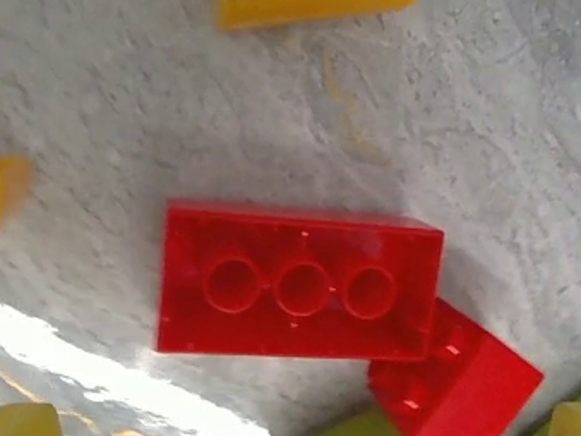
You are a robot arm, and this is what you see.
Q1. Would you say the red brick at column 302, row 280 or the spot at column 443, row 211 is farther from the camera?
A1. The spot at column 443, row 211 lies farther out.

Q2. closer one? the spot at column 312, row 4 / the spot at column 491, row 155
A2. The spot at column 312, row 4.

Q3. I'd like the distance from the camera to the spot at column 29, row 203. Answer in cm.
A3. The spot at column 29, row 203 sits about 15.8 centimetres away.

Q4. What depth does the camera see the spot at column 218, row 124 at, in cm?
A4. 16.4 centimetres from the camera.

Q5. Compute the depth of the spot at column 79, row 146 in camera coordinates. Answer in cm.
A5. Somewhere near 15.8 centimetres.

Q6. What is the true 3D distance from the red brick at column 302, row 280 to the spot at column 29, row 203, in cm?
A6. roughly 6.6 centimetres

